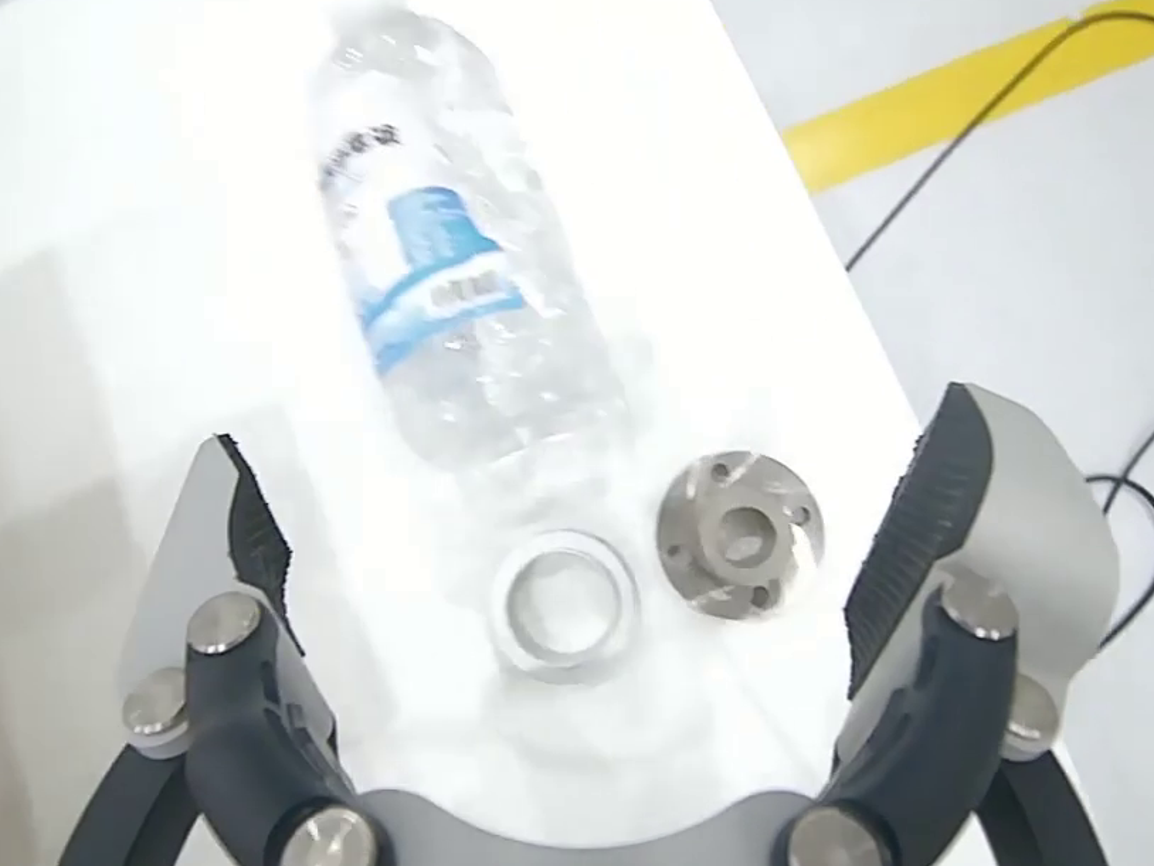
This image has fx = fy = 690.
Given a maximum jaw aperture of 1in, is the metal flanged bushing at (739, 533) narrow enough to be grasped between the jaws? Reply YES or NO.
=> NO
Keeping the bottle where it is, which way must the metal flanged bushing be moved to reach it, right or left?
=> left
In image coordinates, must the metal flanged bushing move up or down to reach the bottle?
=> up
